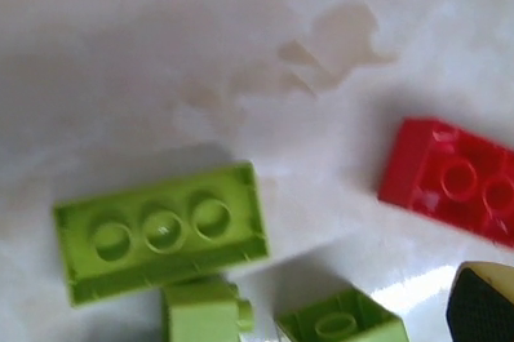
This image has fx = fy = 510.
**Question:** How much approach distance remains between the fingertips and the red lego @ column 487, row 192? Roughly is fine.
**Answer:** 7cm

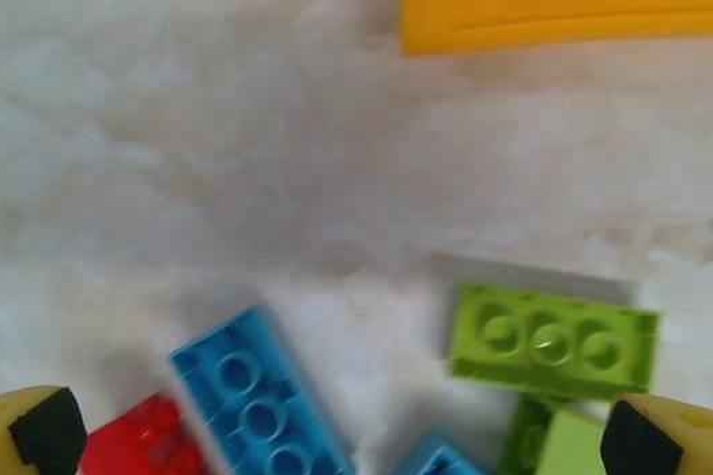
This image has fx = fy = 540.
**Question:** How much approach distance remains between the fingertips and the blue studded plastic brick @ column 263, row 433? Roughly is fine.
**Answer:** 5cm

